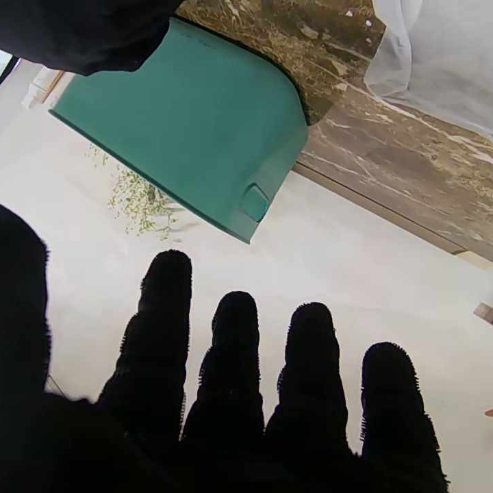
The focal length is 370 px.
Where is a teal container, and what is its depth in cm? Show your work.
Position in the image: (196, 118)
Edges: (148, 179), (232, 43)
Span in pixels = sqrt((232 - 148)**2 + (179 - 43)**2) = 160 px
Physical span ~ 14.2 cm
Distance from the camera = focal length * physical span / span in pixels = 370 * 14.2 / 160 = 32.8 cm
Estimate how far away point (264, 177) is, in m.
0.37
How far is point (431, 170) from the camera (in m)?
0.34
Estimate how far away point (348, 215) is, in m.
0.63
